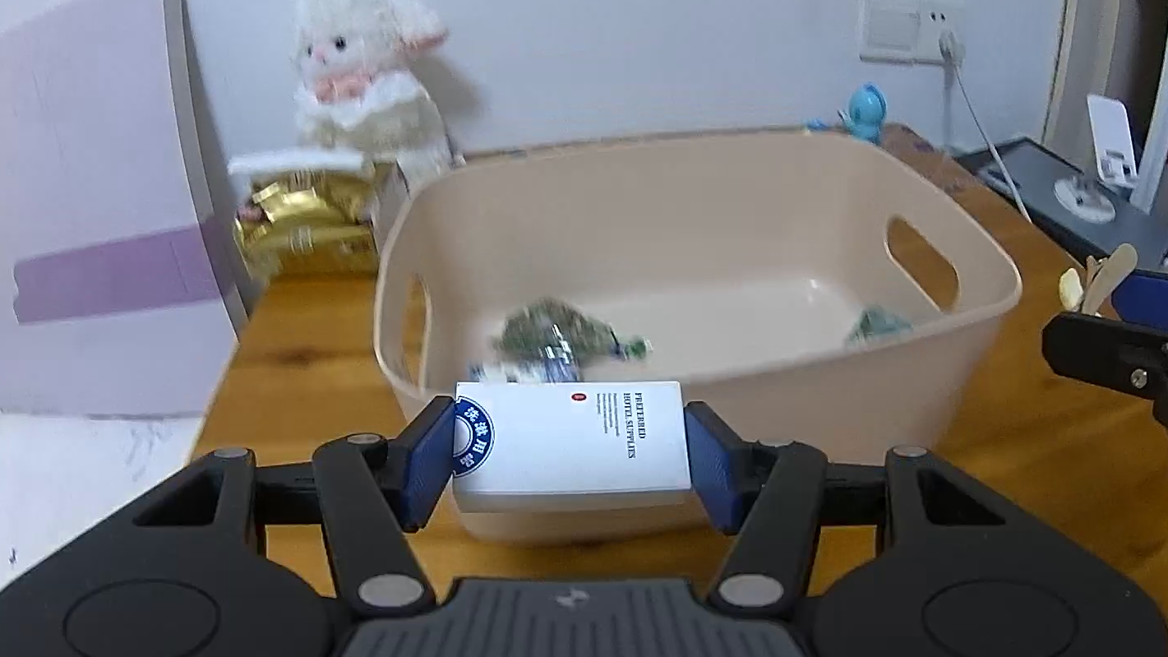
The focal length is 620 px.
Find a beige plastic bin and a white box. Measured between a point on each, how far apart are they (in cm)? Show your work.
Beige plastic bin: at (737, 250), depth: about 41.6 cm
White box: at (560, 446), depth: about 13.9 cm
Difference in the image plane: about 12.8 cm
Depth difference = 41.6 - 13.9 = 27.7 cm
Distance = sqrt(difference in the image plane^2 + depth difference^2) = sqrt(12.8^2 + 27.7^2) = 30.5 cm
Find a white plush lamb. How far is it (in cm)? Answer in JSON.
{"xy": [358, 34], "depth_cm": 50.3}
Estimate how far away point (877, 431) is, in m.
0.247
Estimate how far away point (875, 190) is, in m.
0.362
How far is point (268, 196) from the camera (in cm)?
47.8
